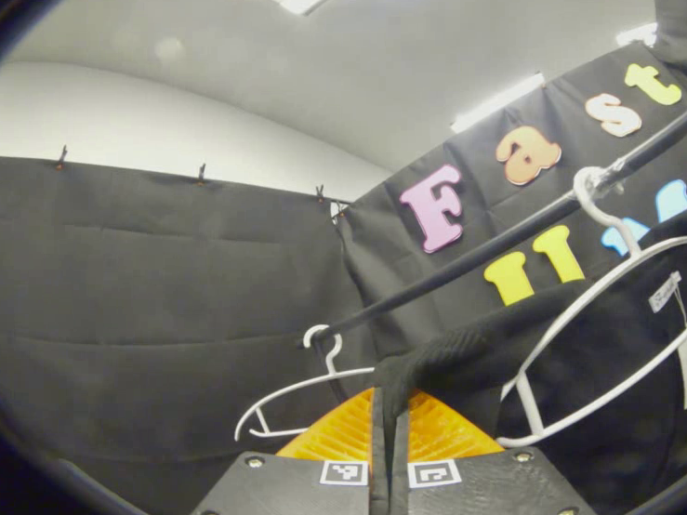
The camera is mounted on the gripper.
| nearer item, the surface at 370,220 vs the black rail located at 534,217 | the black rail located at 534,217 |
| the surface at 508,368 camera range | 142 millimetres |
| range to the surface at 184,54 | 1368 millimetres |
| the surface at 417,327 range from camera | 1030 millimetres |
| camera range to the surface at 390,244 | 1223 millimetres |
